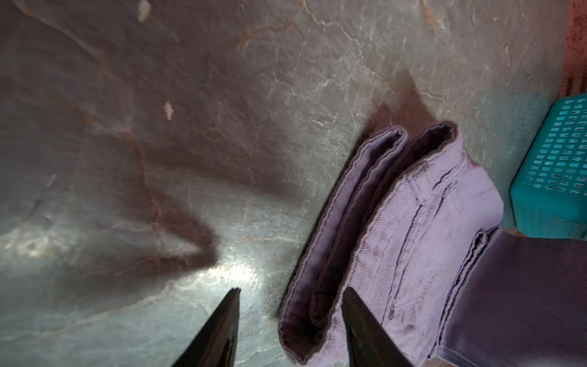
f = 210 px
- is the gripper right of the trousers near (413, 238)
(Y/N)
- N.
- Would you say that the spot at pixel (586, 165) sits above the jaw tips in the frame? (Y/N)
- Y.
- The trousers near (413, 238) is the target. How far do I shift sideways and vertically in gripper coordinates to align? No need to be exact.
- It's 0.10 metres right and 0.02 metres down.
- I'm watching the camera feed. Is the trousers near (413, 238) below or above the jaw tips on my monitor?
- The trousers near (413, 238) appears above the jaw tips in the picture.
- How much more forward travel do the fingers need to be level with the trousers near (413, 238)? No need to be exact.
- About 0.06 metres along the axis.
